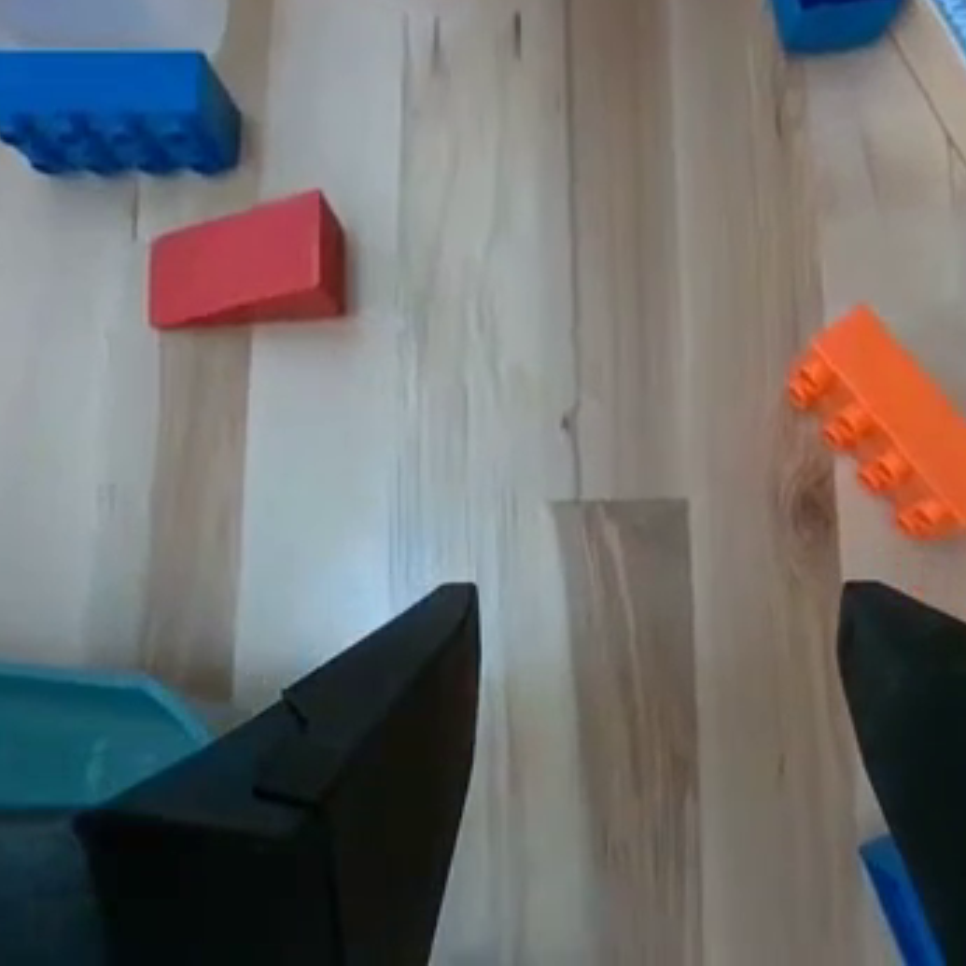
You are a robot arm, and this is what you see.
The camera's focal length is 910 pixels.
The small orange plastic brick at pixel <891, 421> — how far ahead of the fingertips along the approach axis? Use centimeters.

13.5

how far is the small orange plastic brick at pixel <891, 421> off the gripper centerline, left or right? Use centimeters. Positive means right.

+7.4

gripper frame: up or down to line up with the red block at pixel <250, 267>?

up

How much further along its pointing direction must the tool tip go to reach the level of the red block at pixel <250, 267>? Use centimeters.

17.0

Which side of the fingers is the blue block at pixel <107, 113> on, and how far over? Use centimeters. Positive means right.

-14.4

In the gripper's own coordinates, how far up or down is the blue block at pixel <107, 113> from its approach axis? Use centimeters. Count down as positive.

-6.4

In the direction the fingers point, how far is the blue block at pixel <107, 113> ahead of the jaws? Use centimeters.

17.9

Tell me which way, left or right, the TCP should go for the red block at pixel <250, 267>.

left

